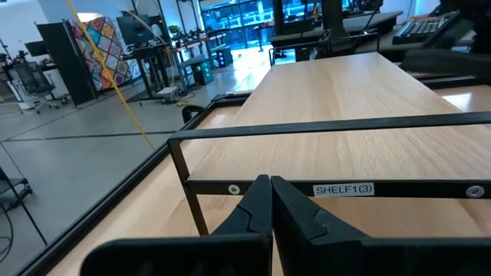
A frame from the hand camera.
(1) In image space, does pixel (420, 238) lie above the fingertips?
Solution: Nope
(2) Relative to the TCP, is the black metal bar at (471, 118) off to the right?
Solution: Yep
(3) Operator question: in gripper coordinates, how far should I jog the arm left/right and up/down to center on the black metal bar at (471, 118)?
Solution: 3.7 inches right and 1.0 inches up
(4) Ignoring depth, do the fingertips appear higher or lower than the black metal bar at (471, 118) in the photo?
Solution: Lower
